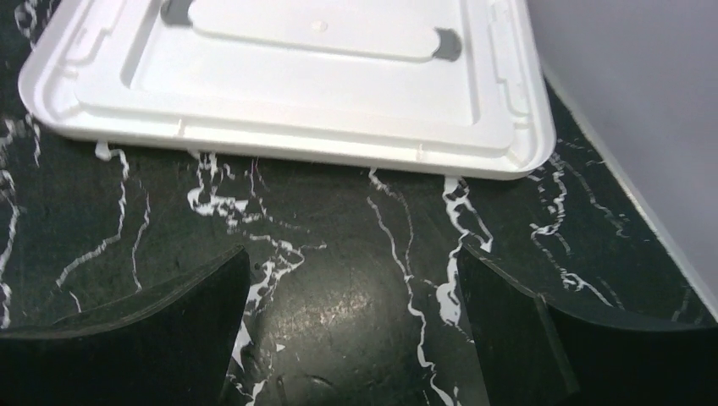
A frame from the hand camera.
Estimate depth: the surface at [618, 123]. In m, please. About 0.263 m
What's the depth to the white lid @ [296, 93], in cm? About 22.4 cm
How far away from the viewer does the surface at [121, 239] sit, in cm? About 17.9 cm
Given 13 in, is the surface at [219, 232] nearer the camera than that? Yes
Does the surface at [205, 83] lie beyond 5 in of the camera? Yes
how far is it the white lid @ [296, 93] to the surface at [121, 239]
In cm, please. About 12.5 cm
